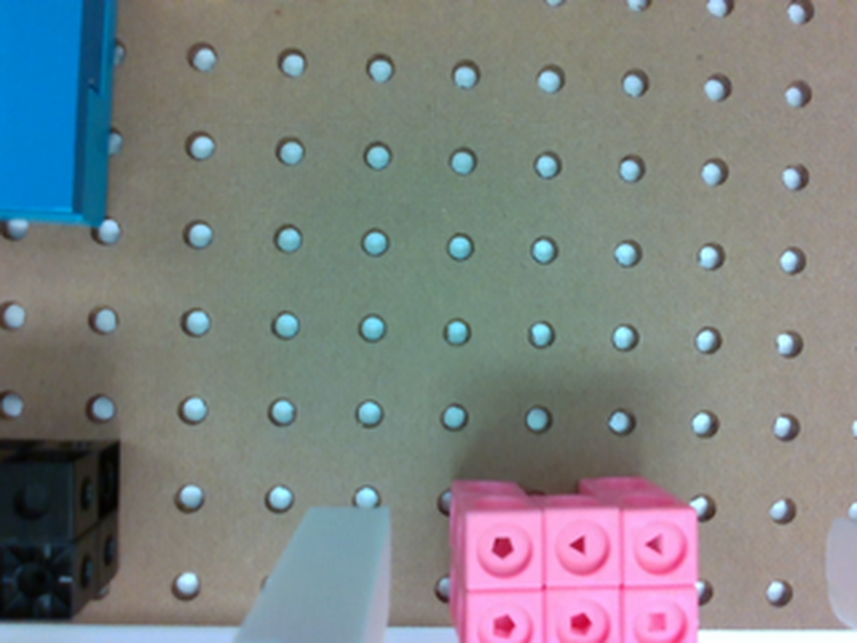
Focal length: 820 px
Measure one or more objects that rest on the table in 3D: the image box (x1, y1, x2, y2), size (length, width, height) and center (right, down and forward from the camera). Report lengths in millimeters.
- black cube block: [96, 512, 121, 589]; [17, 2, 16]; [-87, 62, 228] mm

